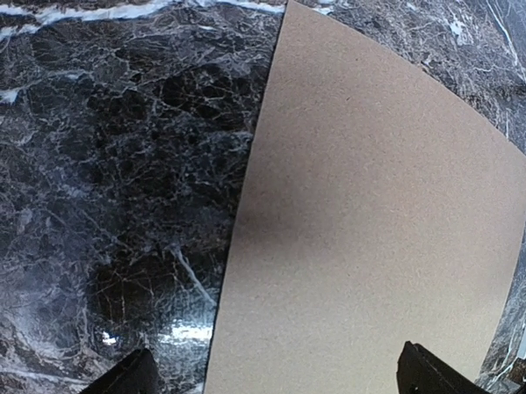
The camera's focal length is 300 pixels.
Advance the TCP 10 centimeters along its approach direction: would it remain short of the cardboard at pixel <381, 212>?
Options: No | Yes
No
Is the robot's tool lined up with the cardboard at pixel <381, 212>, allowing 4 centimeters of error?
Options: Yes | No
No
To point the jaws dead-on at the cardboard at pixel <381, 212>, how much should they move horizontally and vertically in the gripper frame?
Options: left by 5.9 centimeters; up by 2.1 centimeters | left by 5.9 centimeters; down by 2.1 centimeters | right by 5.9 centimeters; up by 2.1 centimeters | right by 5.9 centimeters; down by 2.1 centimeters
right by 5.9 centimeters; up by 2.1 centimeters
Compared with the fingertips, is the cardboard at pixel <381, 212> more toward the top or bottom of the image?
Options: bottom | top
top
